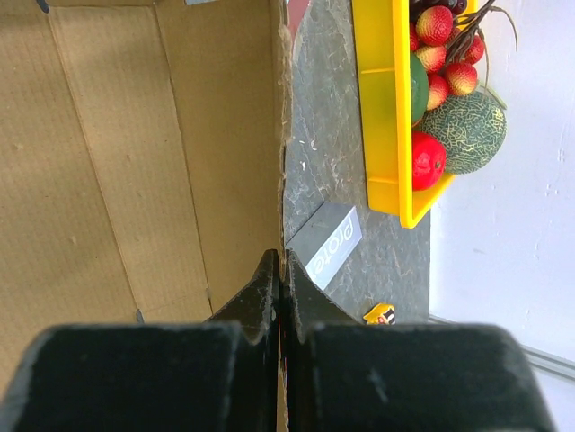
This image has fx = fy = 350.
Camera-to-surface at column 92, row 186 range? 187 millimetres
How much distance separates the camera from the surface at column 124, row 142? 190 millimetres
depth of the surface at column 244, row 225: 189 millimetres
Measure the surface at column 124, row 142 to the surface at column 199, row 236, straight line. 72 millimetres
